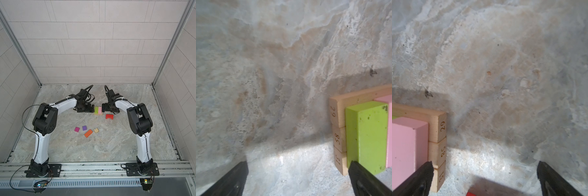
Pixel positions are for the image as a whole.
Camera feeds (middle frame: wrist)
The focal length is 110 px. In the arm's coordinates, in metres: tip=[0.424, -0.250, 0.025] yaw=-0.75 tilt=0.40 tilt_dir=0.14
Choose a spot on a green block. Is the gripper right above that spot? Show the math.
Green block: at (367, 135)
Spot straight below the gripper: (293, 157)
Offset right in the picture ≈ 0.057 m
Offset up in the picture ≈ 0.027 m
Picture right, in the arm's axes = (cos(yaw), sin(yaw)) = (cos(-0.75), sin(-0.75)) = (0.732, -0.682)
Picture up, in the arm's axes = (-sin(yaw), cos(yaw)) = (0.682, 0.732)
Move = offset right * picture right + offset up * picture up = 0.057 * (0.732, -0.682) + 0.027 * (0.682, 0.732) = (0.060, -0.019) m
New position = tip + move = (0.424, -0.250) + (0.060, -0.019) = (0.484, -0.269) m
Distance to move = sqrt(0.060^2 + (-0.019)^2) = 0.063 m
Lined up (within 0.02 m)? 0.063 >= 0.02, so no
